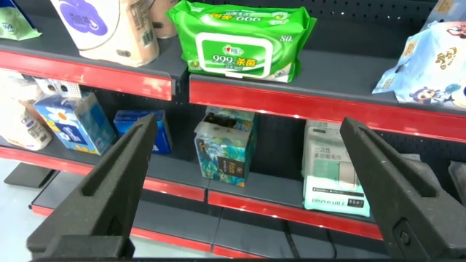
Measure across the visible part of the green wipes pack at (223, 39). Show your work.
Physical size ~ 18.6 cm
Edges: (179, 37), (302, 45)
Size in pixels = sqrt((302 - 179)**2 + (45 - 37)**2) = 123 px
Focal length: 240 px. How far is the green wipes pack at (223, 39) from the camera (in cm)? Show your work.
Distance from the camera = focal length * physical size / size in pixels = 240 * 18.6 / 123 = 36.3 cm
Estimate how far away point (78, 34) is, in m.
0.405
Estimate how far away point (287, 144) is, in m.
0.811
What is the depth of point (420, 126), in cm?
37.9
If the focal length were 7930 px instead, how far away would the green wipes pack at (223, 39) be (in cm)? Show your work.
Distance from the camera = focal length * physical size / size in pixels = 7930 * 18.6 / 123 = 1199.2 cm
